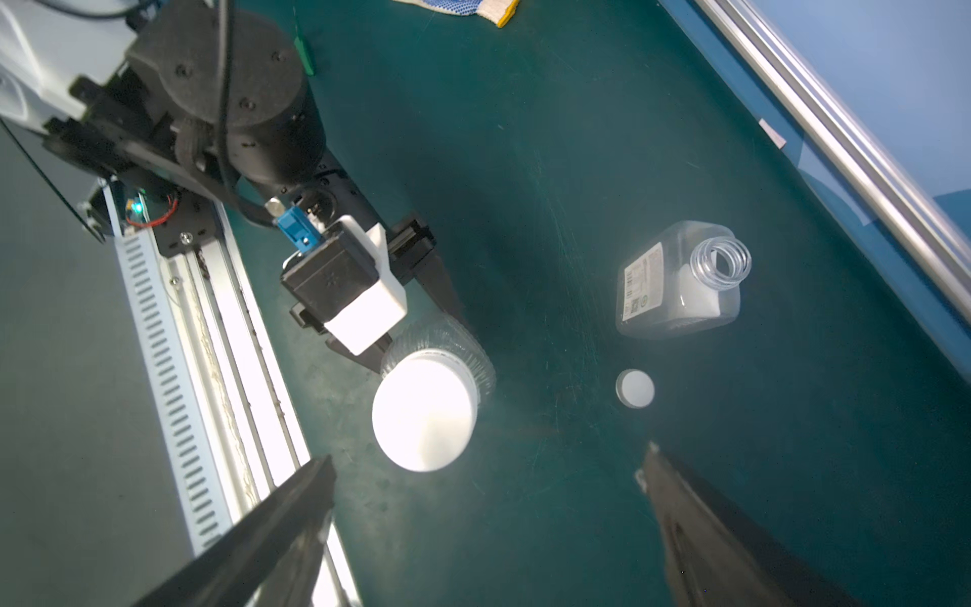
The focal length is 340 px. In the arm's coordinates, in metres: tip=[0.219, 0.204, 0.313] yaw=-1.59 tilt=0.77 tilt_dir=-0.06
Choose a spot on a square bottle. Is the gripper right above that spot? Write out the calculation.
Square bottle: at (676, 285)
Spot straight below the gripper: (480, 420)
Offset right in the picture ≈ 0.165 m
Offset up in the picture ≈ 0.109 m
Picture right, in the arm's axes = (cos(yaw), sin(yaw)) = (cos(-1.59), sin(-1.59)) = (-0.019, -1.000)
Picture up, in the arm's axes = (-sin(yaw), cos(yaw)) = (1.000, -0.019)
Move = offset right × picture right + offset up × picture up = 0.165 × (-0.019, -1.000) + 0.109 × (1.000, -0.019) = (0.106, -0.167) m
New position = tip + move = (0.219, 0.204) + (0.106, -0.167) = (0.325, 0.037) m
Length of the move = √(0.106² + (-0.167)²) = 0.198 m
Lined up (within 0.02 m)? 0.198 ≥ 0.02, so no
